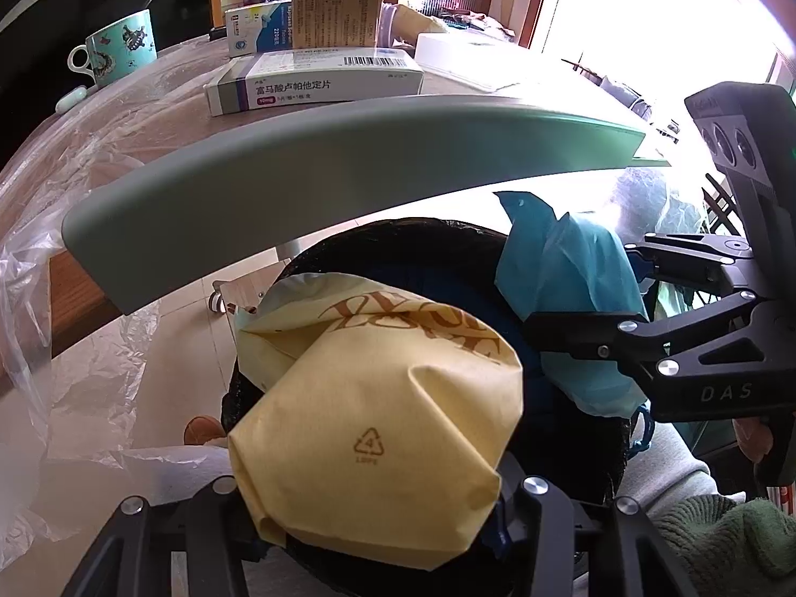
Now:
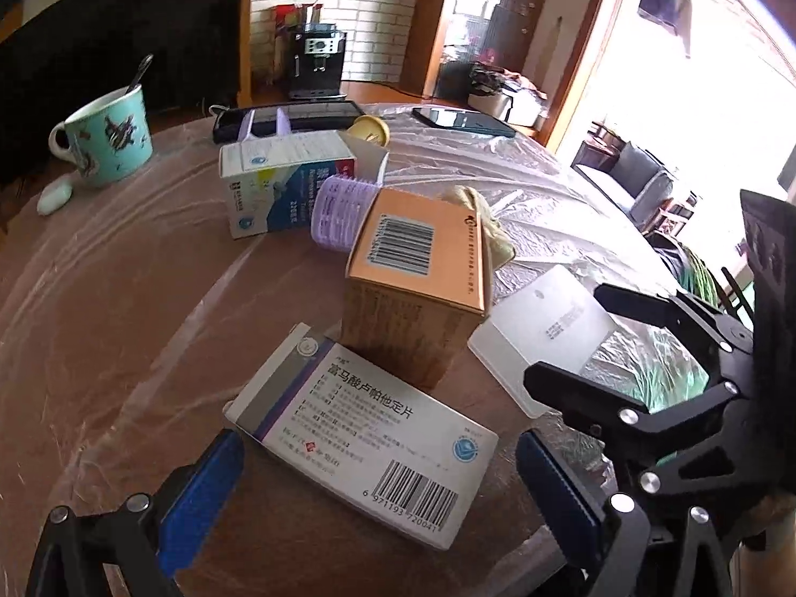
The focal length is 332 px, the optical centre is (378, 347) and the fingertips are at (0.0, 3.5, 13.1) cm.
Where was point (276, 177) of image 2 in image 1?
[263, 11]
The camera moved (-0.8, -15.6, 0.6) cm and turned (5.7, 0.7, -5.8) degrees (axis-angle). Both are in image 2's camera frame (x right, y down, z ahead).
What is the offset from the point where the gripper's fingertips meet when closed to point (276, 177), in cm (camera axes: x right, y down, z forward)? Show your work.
Same point in image 1: (263, 11)
Lens distortion: too large to triangulate
Depth by eye ~ 15.9 cm
Right of the camera ~ -5.6 cm
Down from the camera ~ -9.3 cm
Offset = (right, down, depth) - fingertips = (-5.6, -9.3, 15.9) - (0.0, 3.5, 13.1) = (-5.6, -12.8, 2.8) cm
Between the fingers? no
